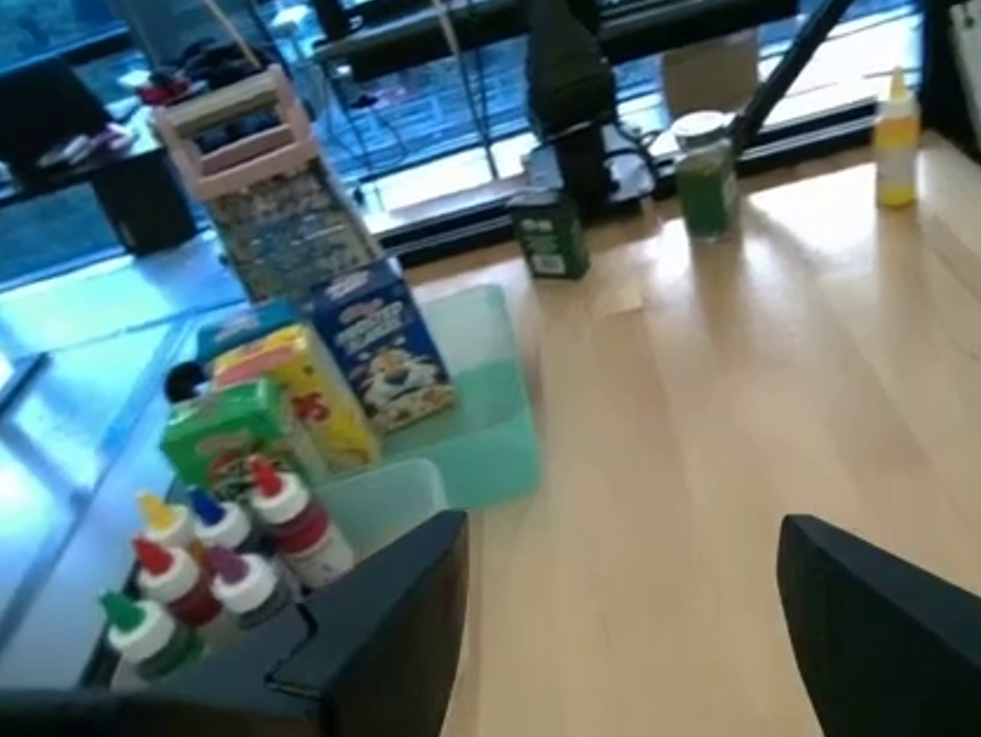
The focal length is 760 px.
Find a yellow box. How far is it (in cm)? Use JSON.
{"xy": [287, 357], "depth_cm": 49.8}
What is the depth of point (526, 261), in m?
0.730
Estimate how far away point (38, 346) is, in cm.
302.6
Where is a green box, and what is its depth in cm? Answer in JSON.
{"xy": [228, 426], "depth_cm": 46.7}
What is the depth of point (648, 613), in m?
0.426
